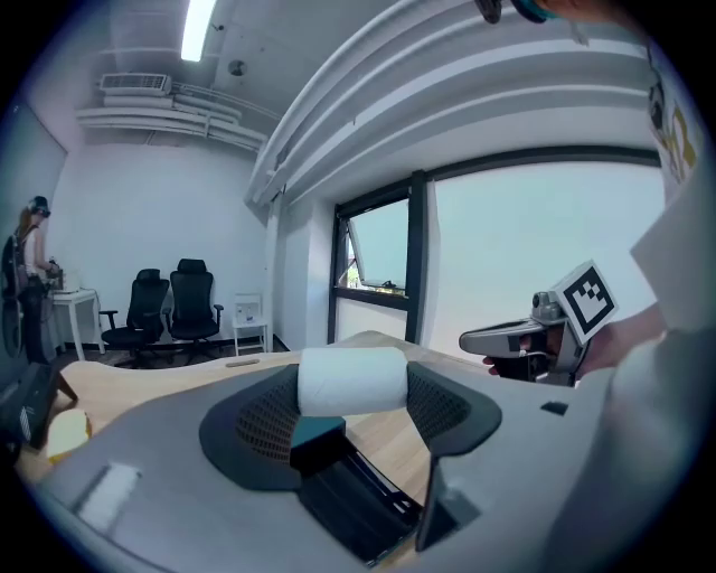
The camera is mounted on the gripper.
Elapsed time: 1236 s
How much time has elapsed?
The elapsed time is 1236 s.

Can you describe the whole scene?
A fisheye camera looks past a grey gripper and over a wooden tabletop in a white room with pipes along the ceiling. Two black office chairs and a white chair stand by the far wall, and a person stands at a small white table on the left. On the right, a hand holds another gripper with a black-and-white square marker, in front of large dark-framed windows.

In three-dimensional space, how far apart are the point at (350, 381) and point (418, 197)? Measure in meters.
Just about 1.201 m.

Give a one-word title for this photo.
Workspace

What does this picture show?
It is a wide-angle view from a gripper over a wooden table, with a second hand-held gripper on the right and a white-walled room behind.

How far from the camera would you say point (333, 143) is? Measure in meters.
1.092 m or so.

